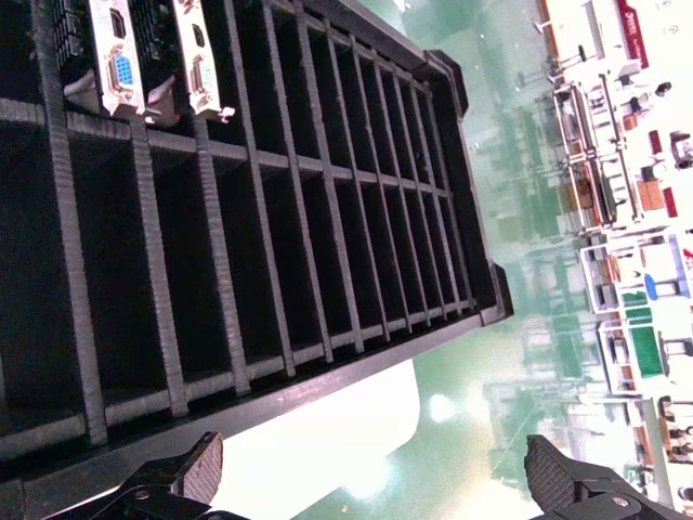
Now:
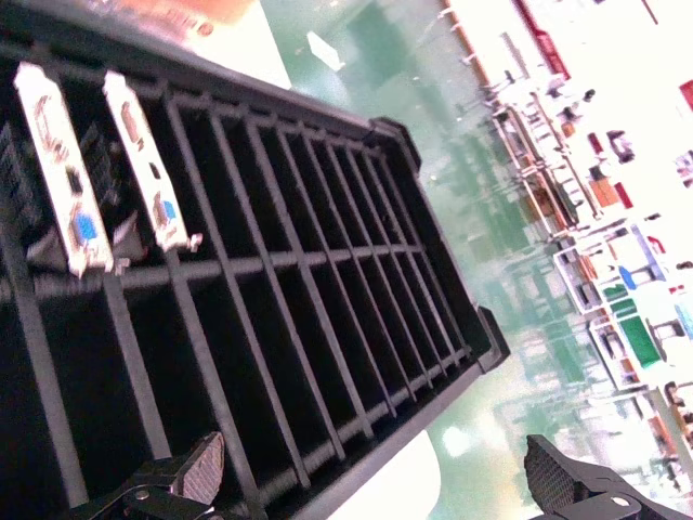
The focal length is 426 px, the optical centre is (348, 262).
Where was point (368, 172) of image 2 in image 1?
[411, 106]
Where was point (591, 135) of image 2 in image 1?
[653, 133]
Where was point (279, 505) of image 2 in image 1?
[264, 383]
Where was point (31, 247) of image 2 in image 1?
[69, 85]
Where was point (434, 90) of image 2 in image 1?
[498, 53]
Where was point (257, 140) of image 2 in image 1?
[305, 41]
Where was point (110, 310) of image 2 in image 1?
[135, 163]
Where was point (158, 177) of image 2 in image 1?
[201, 44]
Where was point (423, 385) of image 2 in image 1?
[422, 321]
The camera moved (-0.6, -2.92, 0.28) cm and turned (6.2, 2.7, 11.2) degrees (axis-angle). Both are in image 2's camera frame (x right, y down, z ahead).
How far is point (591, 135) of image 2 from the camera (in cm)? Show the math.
Match in image 1: (653, 133)
Lens distortion: small
Without the rotation = (653, 133) rotated by (-6.2, -2.7, -11.2) degrees = (590, 134)
Shift in x = 590 - 591 = -1 px, too small to triangulate
Estimated depth ≈ 543.8 cm
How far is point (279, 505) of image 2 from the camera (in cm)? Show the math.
Match in image 1: (264, 383)
Lens distortion: small
Without the rotation = (264, 383) rotated by (-6.2, -2.7, -11.2) degrees = (270, 453)
Shift in y = 453 - 505 = -52 px
Pixels from centre = 453 - 262 = 191 px
Depth = (focal length * move down - pixels from centre * move ahead) / shift = (426 * (-2.92) - 191 * 0.28) / (-52) = (-1243.92 - 53.48) / (-52) = -1297.4 / (-52) = 25.0 cm
